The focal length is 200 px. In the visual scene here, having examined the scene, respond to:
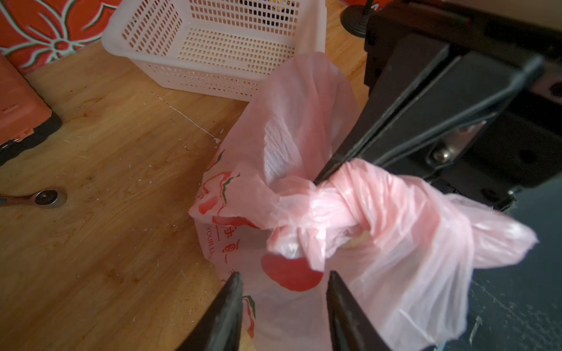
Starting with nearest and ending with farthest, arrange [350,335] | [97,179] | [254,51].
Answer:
[350,335] → [97,179] → [254,51]

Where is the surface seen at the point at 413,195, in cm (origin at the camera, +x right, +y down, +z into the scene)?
(5.1, 0.9, 7.8)

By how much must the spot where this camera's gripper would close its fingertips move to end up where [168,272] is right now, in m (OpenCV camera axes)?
(-0.169, 0.090, 0.192)

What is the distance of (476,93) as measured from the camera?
7.3 centimetres

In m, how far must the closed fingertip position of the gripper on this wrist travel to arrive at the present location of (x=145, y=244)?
0.297

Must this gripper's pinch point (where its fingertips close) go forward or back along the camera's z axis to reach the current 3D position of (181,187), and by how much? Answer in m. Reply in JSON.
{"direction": "forward", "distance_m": 0.239}

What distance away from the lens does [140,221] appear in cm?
30.8

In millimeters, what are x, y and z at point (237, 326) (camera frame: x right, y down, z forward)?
(-21, 65, 87)

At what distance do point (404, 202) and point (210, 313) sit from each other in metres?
0.081

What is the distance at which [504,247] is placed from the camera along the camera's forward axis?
0.071 m

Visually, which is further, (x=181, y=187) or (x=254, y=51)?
(x=254, y=51)

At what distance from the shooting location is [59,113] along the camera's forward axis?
1.180 feet

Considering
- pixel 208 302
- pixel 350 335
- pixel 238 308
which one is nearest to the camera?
pixel 350 335

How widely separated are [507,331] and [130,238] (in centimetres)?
59.3

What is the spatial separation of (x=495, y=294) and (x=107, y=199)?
64.6cm

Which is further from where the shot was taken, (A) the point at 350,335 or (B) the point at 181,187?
(B) the point at 181,187

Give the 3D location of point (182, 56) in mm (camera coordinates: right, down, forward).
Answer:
(-226, -235, 434)

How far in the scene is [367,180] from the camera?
7.9 centimetres

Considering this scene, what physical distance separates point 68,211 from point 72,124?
154mm

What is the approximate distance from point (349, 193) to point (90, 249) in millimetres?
386

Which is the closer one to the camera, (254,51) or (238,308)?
(238,308)

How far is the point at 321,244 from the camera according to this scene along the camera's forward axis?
81 mm

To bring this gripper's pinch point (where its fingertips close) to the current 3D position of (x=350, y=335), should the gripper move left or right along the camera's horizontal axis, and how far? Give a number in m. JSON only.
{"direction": "right", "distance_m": 0.021}

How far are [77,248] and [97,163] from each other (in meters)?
0.129

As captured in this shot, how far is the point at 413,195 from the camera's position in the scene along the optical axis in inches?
3.05

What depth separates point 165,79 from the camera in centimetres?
36.2

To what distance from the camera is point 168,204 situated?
1.057 feet
